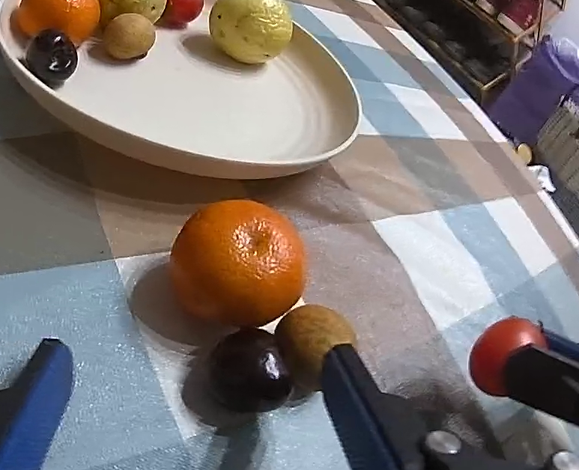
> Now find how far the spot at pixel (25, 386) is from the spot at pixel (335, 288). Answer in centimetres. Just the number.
15.4
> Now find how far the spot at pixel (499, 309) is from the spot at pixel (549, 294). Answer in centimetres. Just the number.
8.9
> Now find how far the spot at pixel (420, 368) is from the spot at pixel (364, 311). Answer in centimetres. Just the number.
4.0
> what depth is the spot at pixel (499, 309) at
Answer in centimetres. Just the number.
27.7
